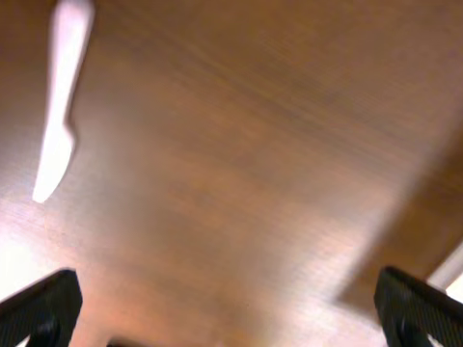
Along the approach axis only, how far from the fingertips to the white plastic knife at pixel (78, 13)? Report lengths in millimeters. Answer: 167 millimeters
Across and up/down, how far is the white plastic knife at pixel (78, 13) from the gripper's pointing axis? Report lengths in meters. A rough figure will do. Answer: 0.10 meters left and 0.08 meters up
